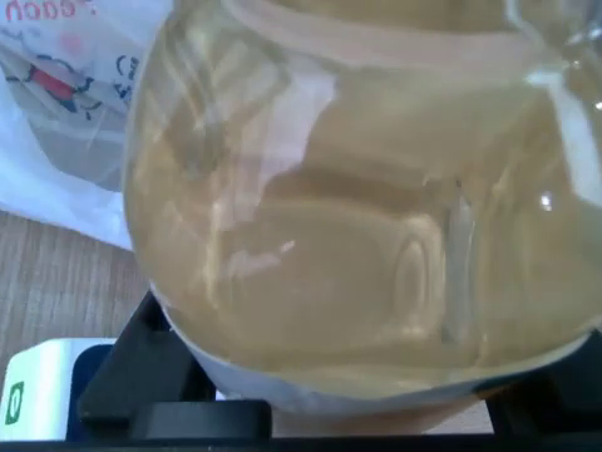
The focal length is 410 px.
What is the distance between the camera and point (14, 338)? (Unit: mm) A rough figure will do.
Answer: about 208 millimeters
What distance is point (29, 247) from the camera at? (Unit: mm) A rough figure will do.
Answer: about 229 millimeters
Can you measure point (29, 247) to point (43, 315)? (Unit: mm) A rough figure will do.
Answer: about 40 millimeters
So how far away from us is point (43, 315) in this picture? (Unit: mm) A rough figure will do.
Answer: about 221 millimeters
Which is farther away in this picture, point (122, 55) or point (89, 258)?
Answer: point (122, 55)
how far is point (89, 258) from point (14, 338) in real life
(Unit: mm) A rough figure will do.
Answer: about 60 millimeters
